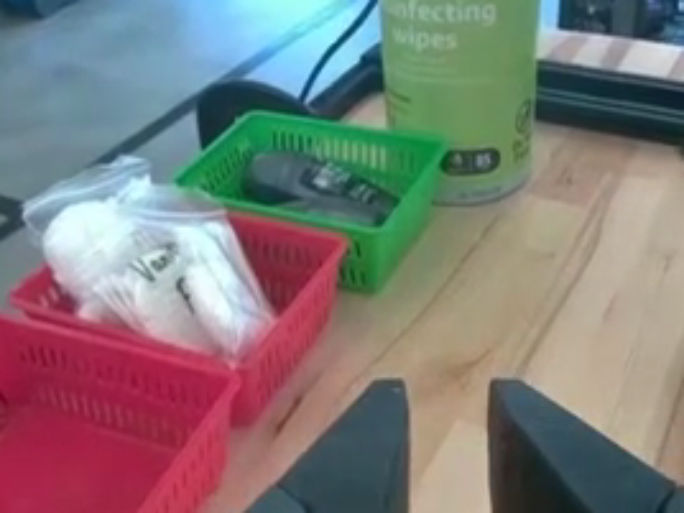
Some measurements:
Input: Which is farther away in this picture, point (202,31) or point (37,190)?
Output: It would be point (202,31).
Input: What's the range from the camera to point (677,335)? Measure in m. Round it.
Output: Depth: 0.5 m.
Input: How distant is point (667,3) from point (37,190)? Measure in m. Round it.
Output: My estimate is 2.0 m.
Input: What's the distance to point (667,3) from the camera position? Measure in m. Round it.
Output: Close to 2.6 m.
